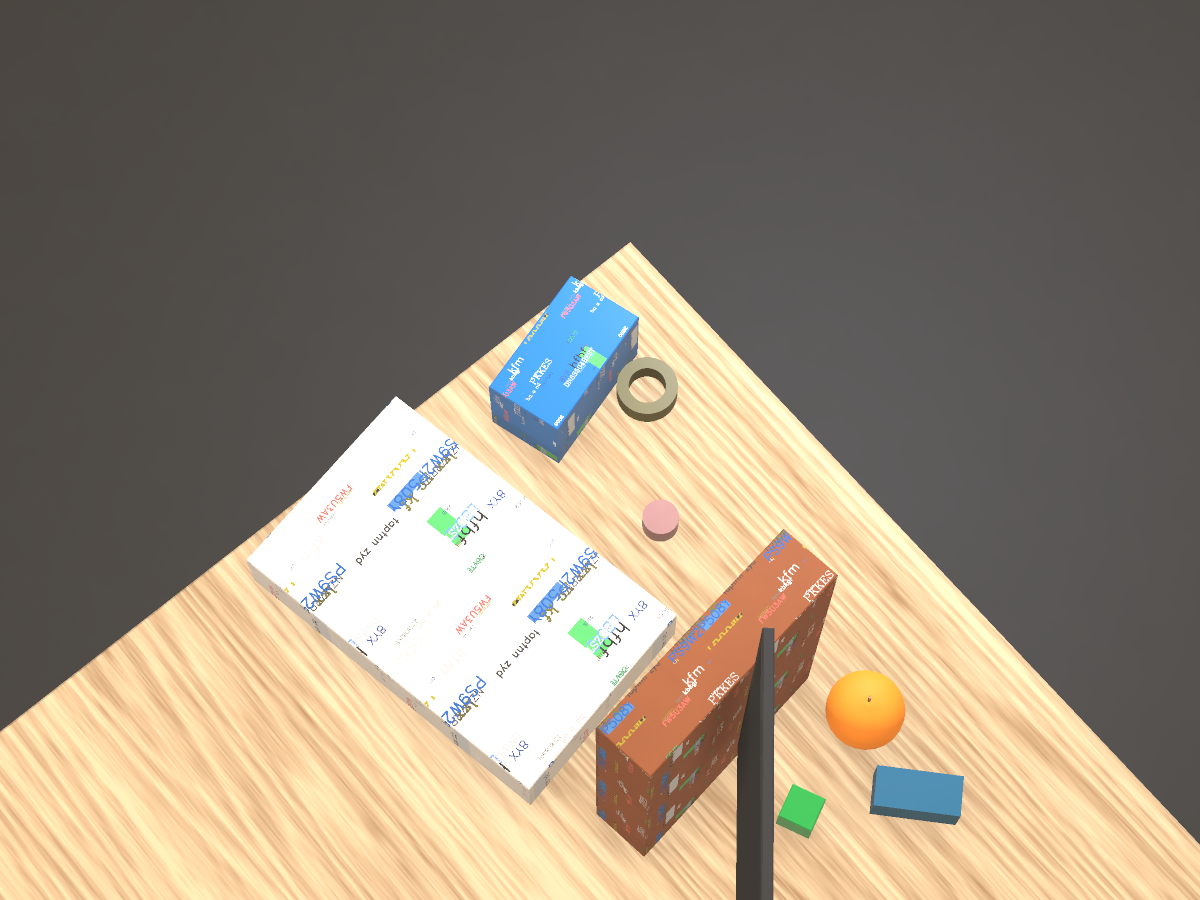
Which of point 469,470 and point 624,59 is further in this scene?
point 624,59

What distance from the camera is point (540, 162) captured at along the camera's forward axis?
2.986 m

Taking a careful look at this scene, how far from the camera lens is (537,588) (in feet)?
6.711

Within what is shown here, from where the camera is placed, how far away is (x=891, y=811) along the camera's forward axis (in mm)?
2018

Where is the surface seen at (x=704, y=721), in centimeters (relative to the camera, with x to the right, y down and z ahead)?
(7.4, 19.3, 178.2)

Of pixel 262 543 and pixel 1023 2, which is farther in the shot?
pixel 1023 2

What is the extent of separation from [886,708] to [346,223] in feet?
3.893

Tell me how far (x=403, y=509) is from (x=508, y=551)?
9.5 cm

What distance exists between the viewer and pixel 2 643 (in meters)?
2.777

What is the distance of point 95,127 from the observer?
3.003m

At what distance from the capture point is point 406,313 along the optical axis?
2917 mm

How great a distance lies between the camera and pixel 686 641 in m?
1.794

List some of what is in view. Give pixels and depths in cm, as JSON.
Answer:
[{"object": "cap", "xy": [660, 520], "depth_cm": 210.2}, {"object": "block", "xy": [916, 795], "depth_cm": 200.8}]

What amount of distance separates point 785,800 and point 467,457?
38.5cm

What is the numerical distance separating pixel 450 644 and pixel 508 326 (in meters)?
0.933

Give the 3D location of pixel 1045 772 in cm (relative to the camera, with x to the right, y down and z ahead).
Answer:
(36.4, 26.4, 204.8)

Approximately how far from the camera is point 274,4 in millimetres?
3062
